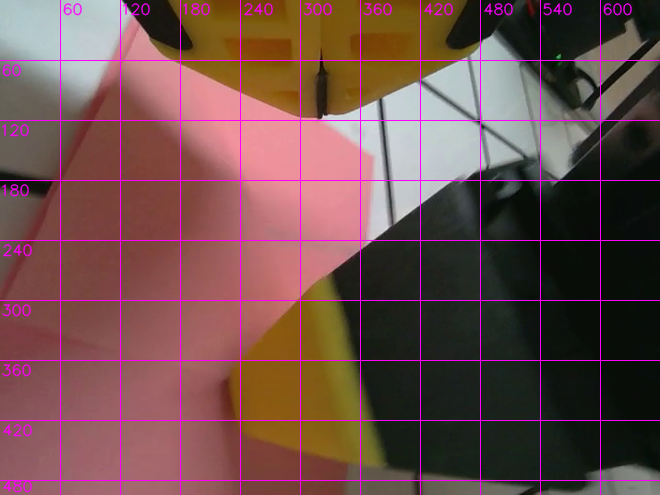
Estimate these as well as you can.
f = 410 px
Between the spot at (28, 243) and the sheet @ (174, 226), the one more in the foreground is the spot at (28, 243).
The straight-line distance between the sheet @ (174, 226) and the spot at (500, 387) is 8 centimeters.
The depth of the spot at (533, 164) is 9 centimeters.
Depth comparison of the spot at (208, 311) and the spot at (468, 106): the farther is the spot at (468, 106).
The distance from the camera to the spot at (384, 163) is 17 centimeters.
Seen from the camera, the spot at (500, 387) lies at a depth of 7 centimeters.
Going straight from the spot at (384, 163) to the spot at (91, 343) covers 13 centimeters.
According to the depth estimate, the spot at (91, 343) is 8 centimeters from the camera.
